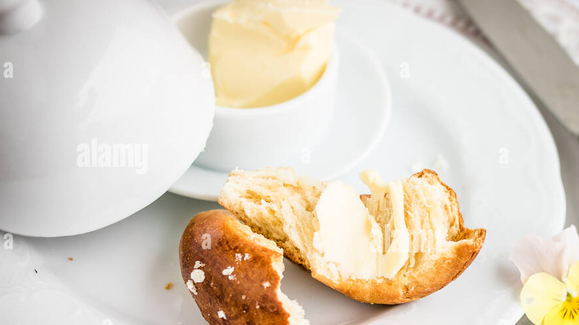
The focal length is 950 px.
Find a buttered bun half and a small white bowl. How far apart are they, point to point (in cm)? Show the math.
Buttered bun half: at (360, 229), depth ≈ 28.7 cm
Small white bowl: at (261, 122), depth ≈ 30.7 cm
Offset in the image plane ≈ 4.9 cm
Depth offset = 30.7 - 28.7 = 2.0 cm
Straight-line distance = √(offset in the image plane² + depth offset²) = √(4.9² + 2.0²) = 5.3 cm
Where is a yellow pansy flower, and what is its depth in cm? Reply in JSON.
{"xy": [565, 285], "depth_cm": 29.1}
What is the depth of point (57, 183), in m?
0.278
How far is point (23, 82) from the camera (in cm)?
26.4
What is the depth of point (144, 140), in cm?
28.2
